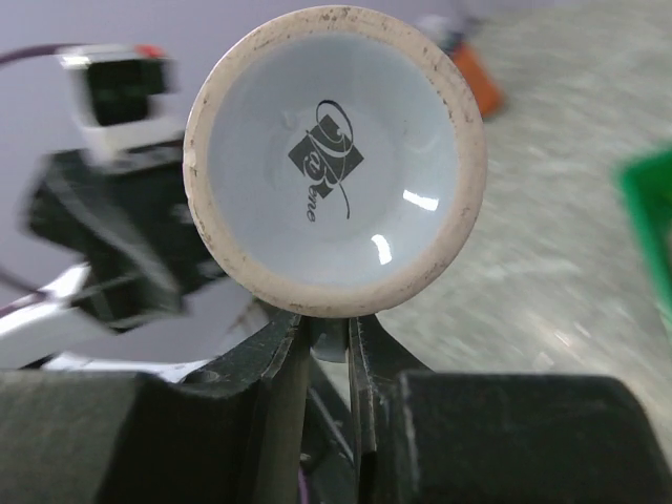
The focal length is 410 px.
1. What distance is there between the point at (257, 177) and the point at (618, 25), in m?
Straight line: 0.69 metres.
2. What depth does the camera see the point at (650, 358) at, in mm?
360 millimetres from the camera.
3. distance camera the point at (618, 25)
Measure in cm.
The depth is 57 centimetres.
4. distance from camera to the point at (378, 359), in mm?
It's about 83 millimetres away.
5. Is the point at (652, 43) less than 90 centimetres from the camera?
Yes.
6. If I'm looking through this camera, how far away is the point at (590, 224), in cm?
Approximately 46 centimetres.
